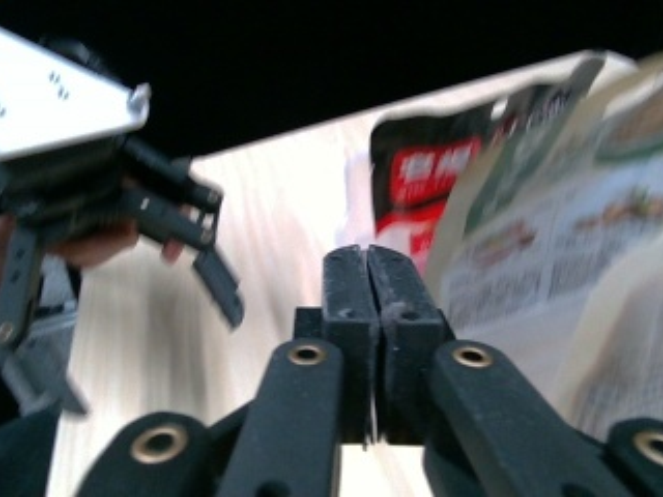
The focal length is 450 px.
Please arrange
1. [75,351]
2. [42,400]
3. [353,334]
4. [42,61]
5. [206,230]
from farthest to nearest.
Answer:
[75,351] > [206,230] > [42,400] > [42,61] > [353,334]

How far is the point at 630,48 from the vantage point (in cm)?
114.4

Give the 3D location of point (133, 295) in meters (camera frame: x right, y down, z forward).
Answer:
(-0.150, 0.035, 0.337)

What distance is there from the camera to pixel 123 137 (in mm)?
211

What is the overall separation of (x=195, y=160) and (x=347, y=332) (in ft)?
1.45

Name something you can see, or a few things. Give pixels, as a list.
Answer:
- packets (545, 249)

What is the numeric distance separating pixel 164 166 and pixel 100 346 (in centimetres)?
15.3

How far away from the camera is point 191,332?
30.3 cm

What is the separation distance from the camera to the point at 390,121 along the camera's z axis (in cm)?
18.0

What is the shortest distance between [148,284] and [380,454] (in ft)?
0.71

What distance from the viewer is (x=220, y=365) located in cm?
28.0

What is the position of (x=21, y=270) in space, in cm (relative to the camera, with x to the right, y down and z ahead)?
(-13.2, 0.9, 18.7)

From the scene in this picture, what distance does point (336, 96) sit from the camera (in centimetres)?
90.3

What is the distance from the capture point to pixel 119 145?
21.0 cm

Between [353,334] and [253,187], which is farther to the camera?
[253,187]

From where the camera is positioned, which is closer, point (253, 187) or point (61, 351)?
point (253, 187)

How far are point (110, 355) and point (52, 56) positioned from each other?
201mm

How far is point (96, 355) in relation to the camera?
297 mm
